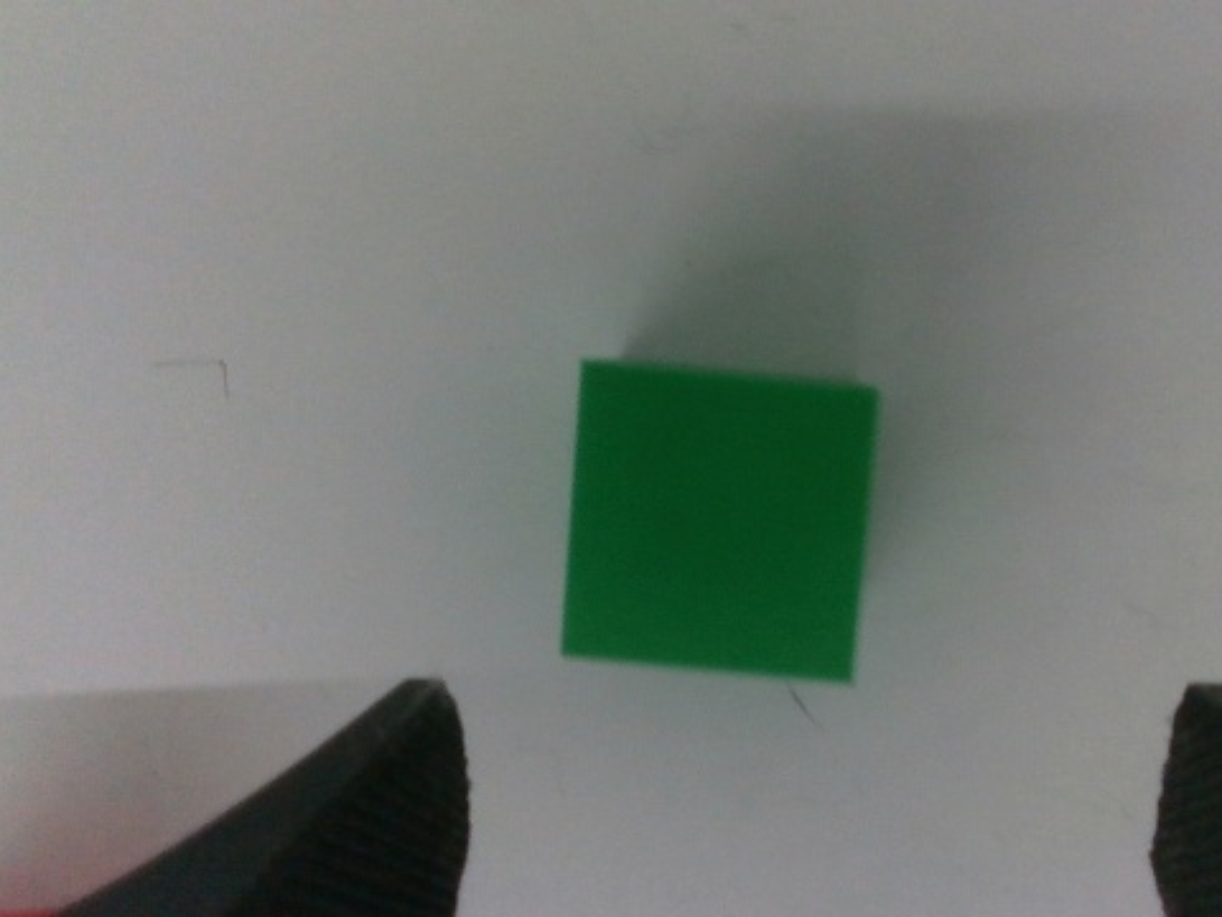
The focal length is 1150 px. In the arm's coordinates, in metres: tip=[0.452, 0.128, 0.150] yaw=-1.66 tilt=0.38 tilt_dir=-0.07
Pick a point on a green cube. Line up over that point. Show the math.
Green cube: pixel (719, 508)
Spot straight below the gripper: (789, 667)
Error right in the image ≈ -0.011 m
Error up in the image ≈ 0.026 m
Image right, in the arm's axes = (cos(yaw), sin(yaw)) = (cos(-1.66), sin(-1.66)) = (-0.089, -0.996)
Image up, in the arm's axes = (-sin(yaw), cos(yaw)) = (0.996, -0.089)
Move = error right × image right + error up × image up = -0.011 × (-0.089, -0.996) + 0.026 × (0.996, -0.089) = (0.027, 0.009) m
Goal = tip + move = (0.452, 0.128) + (0.027, 0.009) = (0.479, 0.137) m
Distance to move = √(0.027² + 0.009²) = 0.028 m
Lined up already (within 0.02 m)? 0.028 ≥ 0.02, so no
